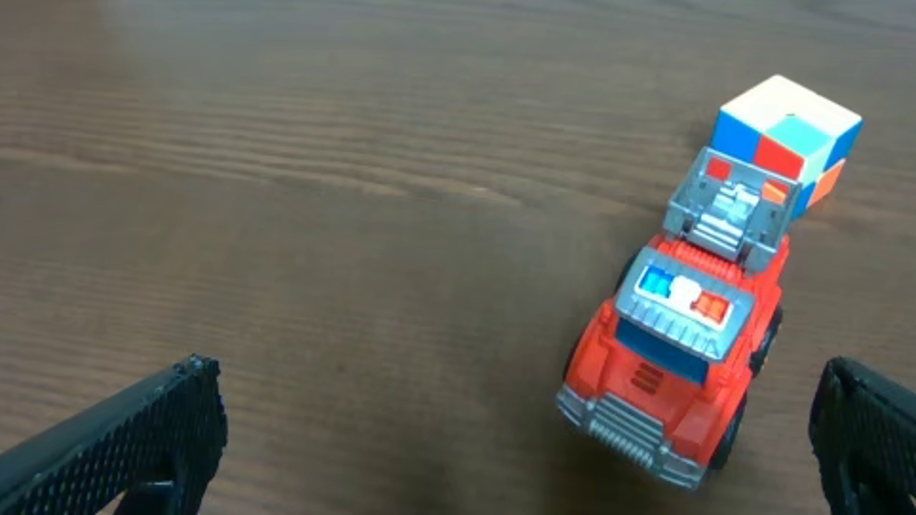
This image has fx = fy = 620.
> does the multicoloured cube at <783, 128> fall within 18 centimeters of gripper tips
No.
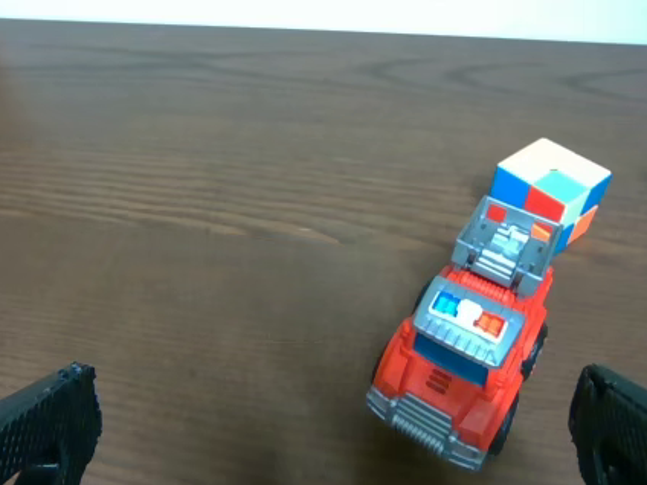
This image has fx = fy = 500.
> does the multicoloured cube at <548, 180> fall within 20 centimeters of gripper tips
No.
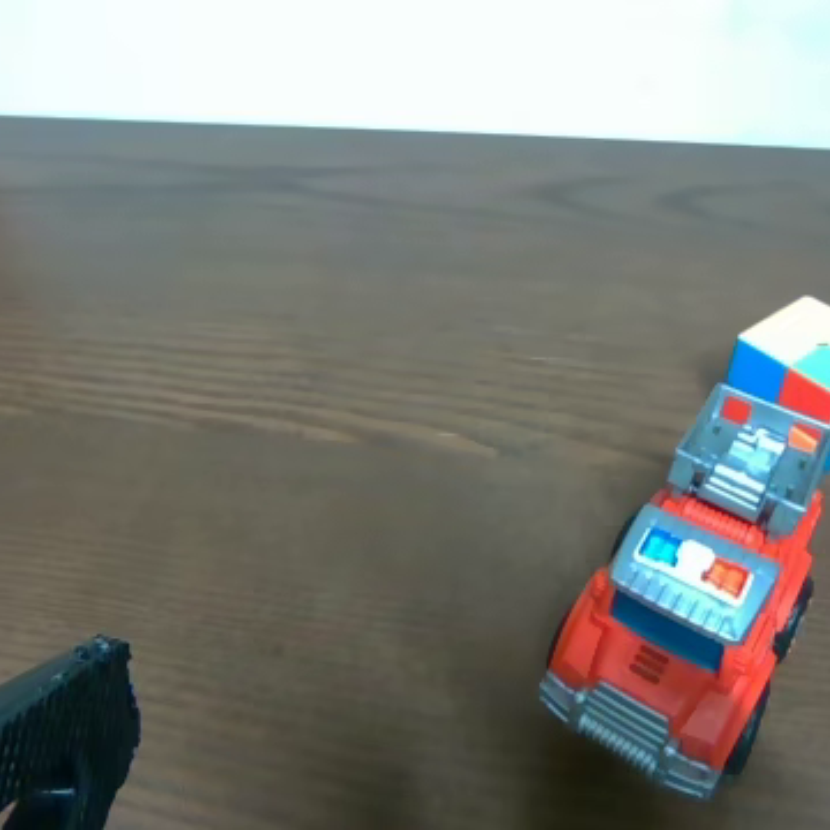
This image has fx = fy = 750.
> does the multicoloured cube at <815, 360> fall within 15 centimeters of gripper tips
No.
